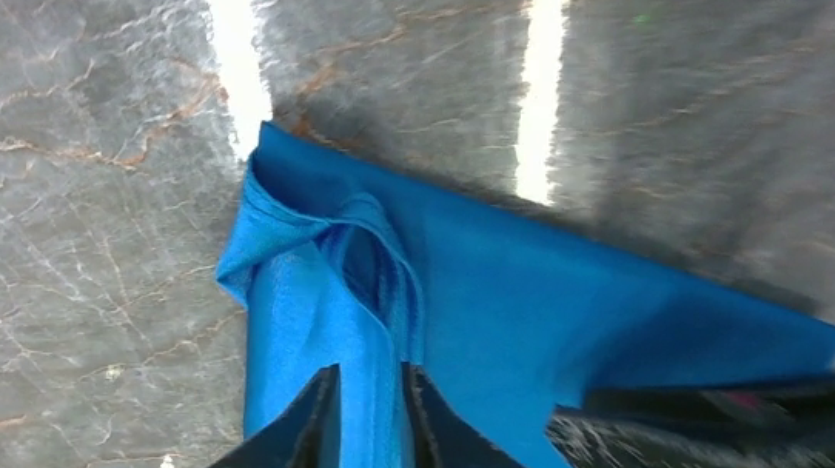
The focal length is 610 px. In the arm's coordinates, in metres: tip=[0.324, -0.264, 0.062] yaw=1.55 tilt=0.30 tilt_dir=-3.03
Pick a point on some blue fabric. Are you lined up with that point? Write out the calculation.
Blue fabric: pixel (364, 268)
Where the gripper would land: (374, 296)
Error right in the image ~ -0.003 m
Error up in the image ~ 0.009 m
Image right, in the arm's axes = (cos(yaw), sin(yaw)) = (cos(1.55), sin(1.55)) = (0.021, 1.000)
Image up, in the arm's axes = (-sin(yaw), cos(yaw)) = (-1.000, 0.021)
Move = error right * image right + error up * image up = -0.003 * (0.021, 1.000) + 0.009 * (-1.000, 0.021) = (-0.009, -0.003) m
Target = tip + move = (0.324, -0.264) + (-0.009, -0.003) = (0.315, -0.267) m
Length of the move = sqrt((-0.009)**2 + (-0.003)**2) = 0.009 m
Lined up (within 0.02 m)? 0.009 < 0.02, so yes
